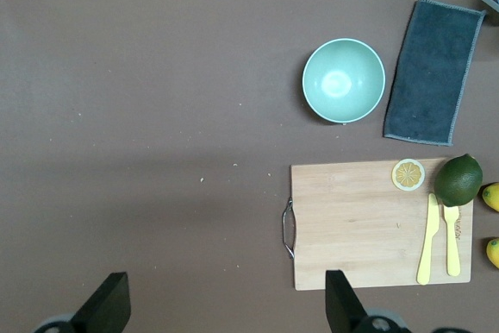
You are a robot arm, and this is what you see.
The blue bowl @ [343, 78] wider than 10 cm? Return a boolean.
True
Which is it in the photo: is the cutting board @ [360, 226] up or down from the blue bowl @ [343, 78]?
Down
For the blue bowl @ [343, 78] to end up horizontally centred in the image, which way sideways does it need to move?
Left
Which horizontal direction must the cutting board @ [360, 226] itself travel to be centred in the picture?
Left
